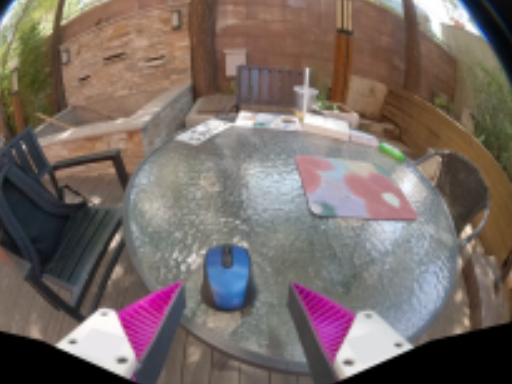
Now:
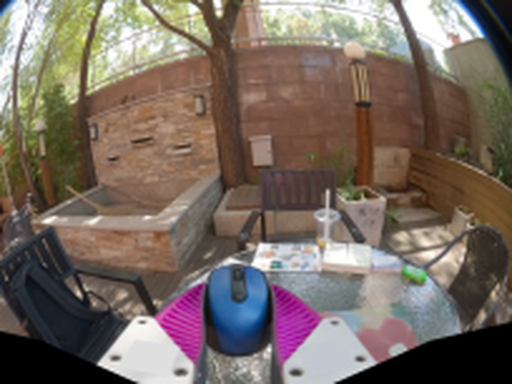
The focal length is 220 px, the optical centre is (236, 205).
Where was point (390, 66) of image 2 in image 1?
[378, 12]
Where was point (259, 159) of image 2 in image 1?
[232, 70]
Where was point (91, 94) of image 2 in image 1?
[65, 23]
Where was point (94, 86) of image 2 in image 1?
[68, 16]
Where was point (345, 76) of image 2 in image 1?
[329, 8]
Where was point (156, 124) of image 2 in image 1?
[130, 39]
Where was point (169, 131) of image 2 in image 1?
[142, 45]
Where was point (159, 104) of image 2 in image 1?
[134, 21]
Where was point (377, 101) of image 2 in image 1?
[360, 37]
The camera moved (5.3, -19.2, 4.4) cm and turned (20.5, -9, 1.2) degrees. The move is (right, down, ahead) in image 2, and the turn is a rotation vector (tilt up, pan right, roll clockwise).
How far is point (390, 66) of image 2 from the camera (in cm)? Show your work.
In image 1: (378, 12)
Lens distortion: too large to triangulate
Estimated depth ≈ 241.9 cm
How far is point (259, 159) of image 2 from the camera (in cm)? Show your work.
In image 1: (232, 70)
Lens distortion: too large to triangulate
Estimated depth ≈ 324.0 cm
